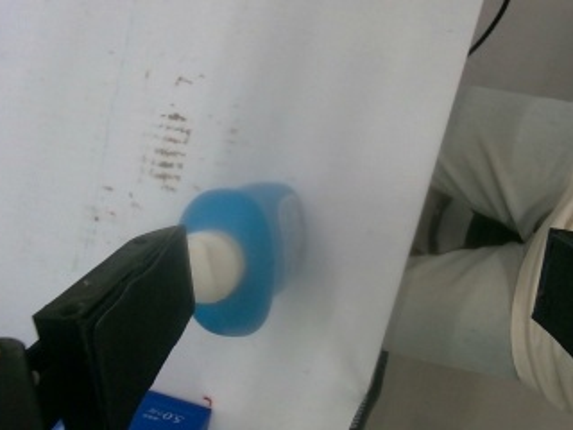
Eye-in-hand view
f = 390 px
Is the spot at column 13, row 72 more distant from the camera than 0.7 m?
no
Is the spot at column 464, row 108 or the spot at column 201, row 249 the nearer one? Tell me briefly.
Going with the spot at column 201, row 249.
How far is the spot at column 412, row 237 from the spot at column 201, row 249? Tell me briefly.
It's about 0.233 m.
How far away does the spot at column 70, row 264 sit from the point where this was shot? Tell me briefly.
It's 0.398 m away.
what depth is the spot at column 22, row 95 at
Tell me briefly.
Roughly 0.390 m from the viewpoint.
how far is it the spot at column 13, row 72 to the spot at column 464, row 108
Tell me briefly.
They're about 0.486 m apart.
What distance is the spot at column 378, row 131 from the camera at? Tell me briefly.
Around 0.342 m.
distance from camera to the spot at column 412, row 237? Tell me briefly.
Depth: 0.346 m.
